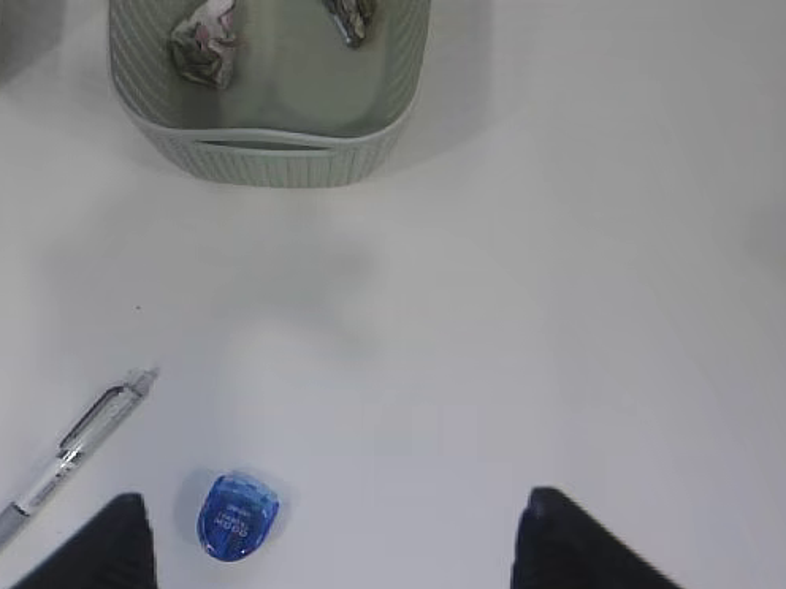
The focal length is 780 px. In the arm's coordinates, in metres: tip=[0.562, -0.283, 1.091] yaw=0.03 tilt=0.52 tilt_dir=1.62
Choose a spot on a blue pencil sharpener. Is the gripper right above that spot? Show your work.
Blue pencil sharpener: pixel (241, 505)
Spot straight below the gripper: (324, 446)
Error right in the image ≈ -0.043 m
Error up in the image ≈ -0.029 m
Image right, in the arm's axes = (cos(yaw), sin(yaw)) = (cos(0.03), sin(0.03)) = (1.000, 0.030)
Image up, in the arm's axes = (-sin(yaw), cos(yaw)) = (-0.030, 1.000)
Move = error right * image right + error up * image up = -0.043 * (1.000, 0.030) + (-0.029) * (-0.030, 1.000) = (-0.042, -0.030) m
Goal = tip + move = (0.562, -0.283) + (-0.042, -0.030) = (0.520, -0.313) m
Distance to move = sqrt((-0.042)^2 + (-0.030)^2) = 0.052 m
Lined up (within 0.02 m)? 0.052 >= 0.02, so no
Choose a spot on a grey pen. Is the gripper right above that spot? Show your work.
Grey pen: pixel (121, 399)
Spot straight below the gripper: (324, 446)
Error right in the image ≈ -0.109 m
Error up in the image ≈ 0.026 m
Image right, in the arm's axes = (cos(yaw), sin(yaw)) = (cos(0.03), sin(0.03)) = (1.000, 0.030)
Image up, in the arm's axes = (-sin(yaw), cos(yaw)) = (-0.030, 1.000)
Move = error right * image right + error up * image up = -0.109 * (1.000, 0.030) + 0.026 * (-0.030, 1.000) = (-0.110, 0.023) m
Goal = tip + move = (0.562, -0.283) + (-0.110, 0.023) = (0.452, -0.260) m
Distance to move = sqrt((-0.110)^2 + 0.023^2) = 0.112 m
Lined up (within 0.02 m)? 0.112 >= 0.02, so no
